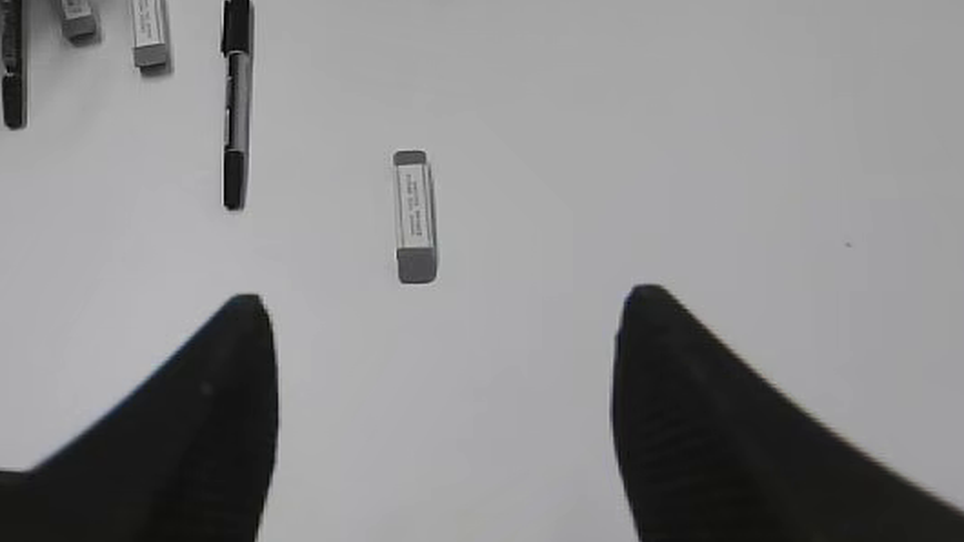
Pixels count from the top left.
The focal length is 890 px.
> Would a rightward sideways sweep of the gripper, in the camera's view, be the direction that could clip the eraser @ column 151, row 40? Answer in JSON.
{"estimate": "no"}
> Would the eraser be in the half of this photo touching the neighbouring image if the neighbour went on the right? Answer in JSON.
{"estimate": "no"}
